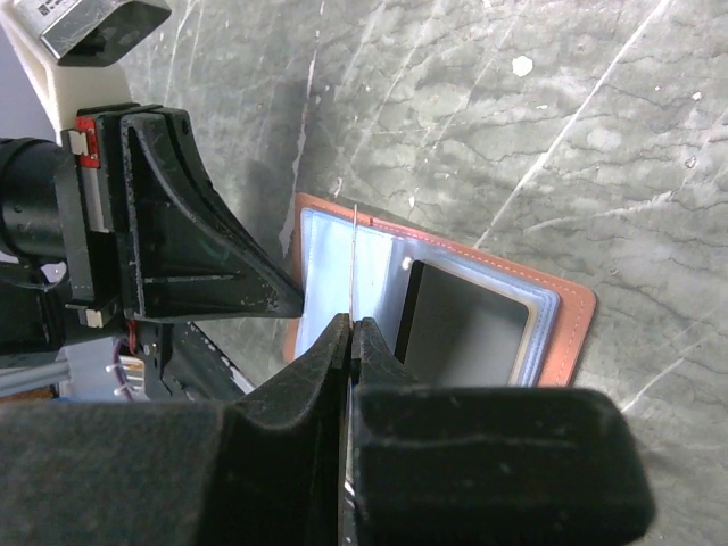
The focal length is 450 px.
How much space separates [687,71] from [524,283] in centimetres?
8.1

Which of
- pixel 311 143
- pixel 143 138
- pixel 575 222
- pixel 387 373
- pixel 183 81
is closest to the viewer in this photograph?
pixel 387 373

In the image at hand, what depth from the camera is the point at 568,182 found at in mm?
151

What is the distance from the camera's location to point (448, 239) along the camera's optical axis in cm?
18.7

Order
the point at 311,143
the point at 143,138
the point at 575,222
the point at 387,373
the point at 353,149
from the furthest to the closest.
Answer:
the point at 311,143 > the point at 353,149 > the point at 143,138 > the point at 575,222 > the point at 387,373

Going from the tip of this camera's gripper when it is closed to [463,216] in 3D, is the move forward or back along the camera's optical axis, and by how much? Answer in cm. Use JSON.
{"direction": "forward", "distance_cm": 3.2}

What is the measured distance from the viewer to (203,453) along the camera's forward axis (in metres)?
0.031

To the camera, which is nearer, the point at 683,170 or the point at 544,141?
the point at 683,170

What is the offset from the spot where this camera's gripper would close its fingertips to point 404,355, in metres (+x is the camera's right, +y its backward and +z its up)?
(0.017, -0.051, -0.022)

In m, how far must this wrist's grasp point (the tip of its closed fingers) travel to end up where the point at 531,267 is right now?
0.066

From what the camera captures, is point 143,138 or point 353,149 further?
point 353,149

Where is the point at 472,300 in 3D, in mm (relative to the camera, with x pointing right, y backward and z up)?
(39, -175, -12)

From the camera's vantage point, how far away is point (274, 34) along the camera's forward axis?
251 mm

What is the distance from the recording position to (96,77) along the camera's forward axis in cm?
19.2

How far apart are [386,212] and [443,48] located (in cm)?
7.3

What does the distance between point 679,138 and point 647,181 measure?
0.046ft

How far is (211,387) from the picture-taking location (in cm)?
36.0

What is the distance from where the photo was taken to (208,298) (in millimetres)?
236

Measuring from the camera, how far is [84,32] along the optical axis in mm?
169

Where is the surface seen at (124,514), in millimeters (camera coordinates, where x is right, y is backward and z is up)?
(-16, -28, -16)

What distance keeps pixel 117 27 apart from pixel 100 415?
0.657 ft

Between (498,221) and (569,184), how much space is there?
2.9 centimetres

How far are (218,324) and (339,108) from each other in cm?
19.7

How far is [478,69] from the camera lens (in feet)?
0.554

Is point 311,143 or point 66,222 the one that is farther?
point 311,143

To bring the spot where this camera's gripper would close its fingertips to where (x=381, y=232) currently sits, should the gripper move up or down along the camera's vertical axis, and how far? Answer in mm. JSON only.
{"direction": "up", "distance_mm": 34}

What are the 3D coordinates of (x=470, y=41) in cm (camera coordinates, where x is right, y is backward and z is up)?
(3.7, -17.0, 8.7)
